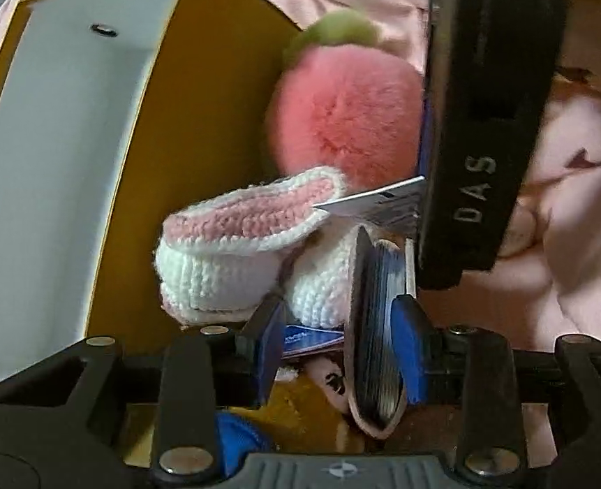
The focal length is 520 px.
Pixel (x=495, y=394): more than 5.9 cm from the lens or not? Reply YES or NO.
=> YES
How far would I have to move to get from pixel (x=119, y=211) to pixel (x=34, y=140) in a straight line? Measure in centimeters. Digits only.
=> 21.3
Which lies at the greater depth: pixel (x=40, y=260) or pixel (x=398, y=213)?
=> pixel (x=40, y=260)
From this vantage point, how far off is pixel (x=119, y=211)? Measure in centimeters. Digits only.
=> 22.7
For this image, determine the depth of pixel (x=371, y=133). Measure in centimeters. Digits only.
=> 22.9
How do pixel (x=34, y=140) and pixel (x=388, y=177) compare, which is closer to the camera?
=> pixel (x=388, y=177)
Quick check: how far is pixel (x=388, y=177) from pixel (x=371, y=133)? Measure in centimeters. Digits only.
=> 2.3
